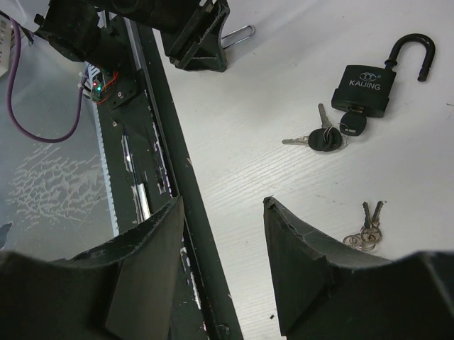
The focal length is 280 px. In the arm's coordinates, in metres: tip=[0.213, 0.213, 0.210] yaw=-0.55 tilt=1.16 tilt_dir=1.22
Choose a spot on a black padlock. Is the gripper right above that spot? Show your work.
Black padlock: pixel (363, 91)
Going straight down, the gripper lands at: (298, 219)
Offset right in the image ≈ 0.084 m
Offset up in the image ≈ 0.131 m
Image right, in the arm's axes = (cos(yaw), sin(yaw)) = (cos(-0.55), sin(-0.55)) = (0.853, -0.523)
Image up, in the arm's axes = (-sin(yaw), cos(yaw)) = (0.523, 0.853)
Move = offset right * image right + offset up * image up = 0.084 * (0.853, -0.523) + 0.131 * (0.523, 0.853) = (0.140, 0.068) m
Target = tip + move = (0.213, 0.213) + (0.140, 0.068) = (0.353, 0.281) m
Length of the move = sqrt(0.140^2 + 0.068^2) = 0.156 m
Lined up (within 0.02 m)? 0.156 >= 0.02, so no
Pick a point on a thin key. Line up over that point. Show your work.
Thin key: pixel (325, 122)
Going straight down, the gripper lands at: (298, 219)
Offset right in the image ≈ 0.040 m
Offset up in the image ≈ 0.114 m
Image right, in the arm's axes = (cos(yaw), sin(yaw)) = (cos(-0.55), sin(-0.55)) = (0.853, -0.523)
Image up, in the arm's axes = (-sin(yaw), cos(yaw)) = (0.523, 0.853)
Move = offset right * image right + offset up * image up = 0.040 * (0.853, -0.523) + 0.114 * (0.523, 0.853) = (0.094, 0.076) m
Target = tip + move = (0.213, 0.213) + (0.094, 0.076) = (0.307, 0.289) m
Length of the move = sqrt(0.094^2 + 0.076^2) = 0.121 m
Already lined up (within 0.02 m)? 0.121 >= 0.02, so no
